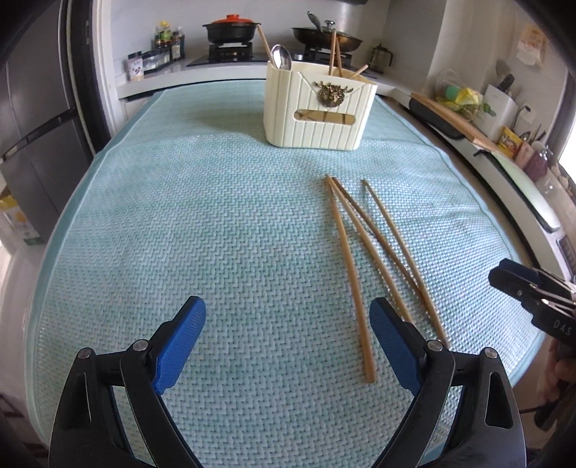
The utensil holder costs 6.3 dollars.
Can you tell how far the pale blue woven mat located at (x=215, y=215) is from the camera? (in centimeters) 21.8 centimeters
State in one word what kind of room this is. Kitchen
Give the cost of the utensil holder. 6.3 dollars
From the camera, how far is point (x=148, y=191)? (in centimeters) 23.1 centimeters
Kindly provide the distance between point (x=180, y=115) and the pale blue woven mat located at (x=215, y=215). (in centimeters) 31.7 centimeters
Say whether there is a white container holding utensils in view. Yes, a white container with utensils in it stands at the far end of the table.
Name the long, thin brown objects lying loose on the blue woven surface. wooden chopsticks or sticks
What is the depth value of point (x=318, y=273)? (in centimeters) 19.1 centimeters
